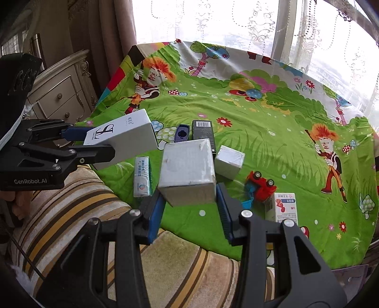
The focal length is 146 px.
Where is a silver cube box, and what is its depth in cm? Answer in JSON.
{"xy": [186, 170], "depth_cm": 10.1}
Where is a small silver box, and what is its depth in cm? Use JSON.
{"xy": [228, 162], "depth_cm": 22.2}
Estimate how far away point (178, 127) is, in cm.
29.2
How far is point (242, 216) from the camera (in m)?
0.072
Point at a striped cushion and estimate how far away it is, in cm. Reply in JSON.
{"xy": [165, 260], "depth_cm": 11.6}
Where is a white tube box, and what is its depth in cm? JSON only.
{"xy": [142, 176], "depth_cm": 21.0}
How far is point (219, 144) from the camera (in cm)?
29.9
